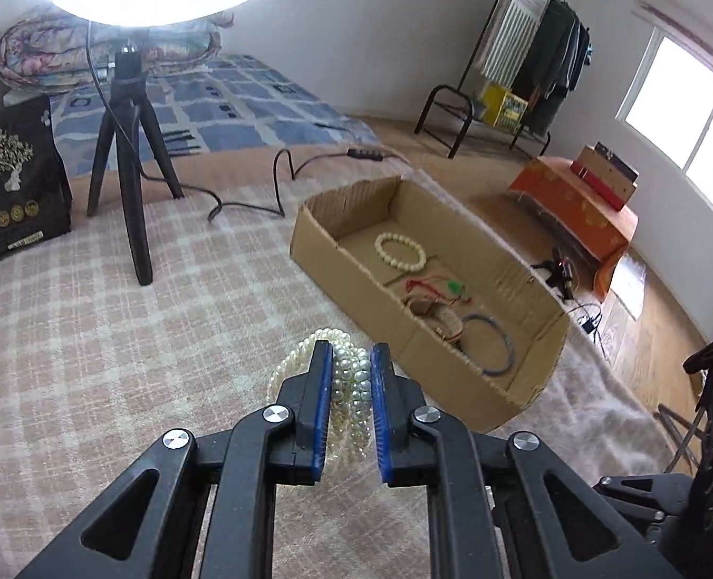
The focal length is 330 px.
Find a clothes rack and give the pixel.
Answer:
(533, 68)

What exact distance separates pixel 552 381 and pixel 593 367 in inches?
4.03

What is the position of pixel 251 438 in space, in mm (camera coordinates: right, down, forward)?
(-25, 36, 69)

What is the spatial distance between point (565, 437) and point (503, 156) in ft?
8.203

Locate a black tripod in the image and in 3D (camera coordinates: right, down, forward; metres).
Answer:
[129, 147], at (-0.182, -0.111, 0.195)

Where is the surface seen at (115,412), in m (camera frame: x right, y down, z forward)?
(-0.162, 0.087, 0.164)

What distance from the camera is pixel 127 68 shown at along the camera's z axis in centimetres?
16.0

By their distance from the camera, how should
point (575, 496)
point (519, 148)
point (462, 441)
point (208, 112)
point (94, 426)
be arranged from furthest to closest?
point (519, 148) > point (208, 112) > point (94, 426) > point (462, 441) > point (575, 496)

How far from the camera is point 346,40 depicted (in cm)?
132.0

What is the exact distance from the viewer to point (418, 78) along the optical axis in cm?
175.8

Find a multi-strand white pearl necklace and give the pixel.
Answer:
(346, 385)

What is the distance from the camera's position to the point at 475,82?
172.7 cm

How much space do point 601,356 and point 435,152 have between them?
158.9 centimetres

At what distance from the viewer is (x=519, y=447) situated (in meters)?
0.064

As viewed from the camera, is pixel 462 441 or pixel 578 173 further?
pixel 578 173

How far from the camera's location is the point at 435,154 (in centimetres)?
165.9

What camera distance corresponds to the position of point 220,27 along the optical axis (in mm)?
666

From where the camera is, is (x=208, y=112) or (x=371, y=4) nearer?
(x=208, y=112)

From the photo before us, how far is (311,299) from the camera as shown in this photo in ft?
0.950

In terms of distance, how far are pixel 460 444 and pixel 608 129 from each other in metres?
3.310
